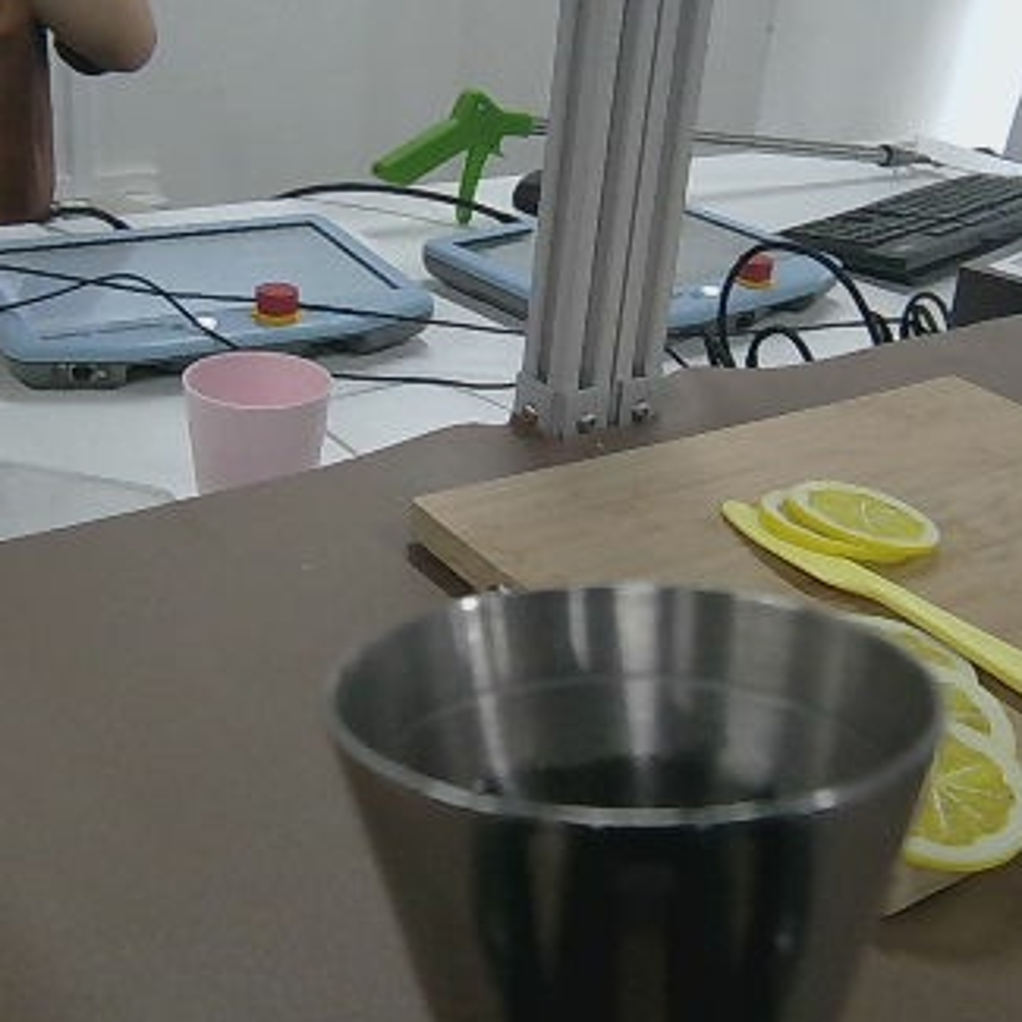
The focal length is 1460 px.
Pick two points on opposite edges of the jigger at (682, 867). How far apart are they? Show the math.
True span ≈ 3.5 cm
Endpoints: (382, 867), (888, 867)
Span in pixels = 888 − 382 = 506 px
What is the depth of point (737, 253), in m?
1.231
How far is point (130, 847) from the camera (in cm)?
39.2
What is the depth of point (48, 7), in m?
1.364
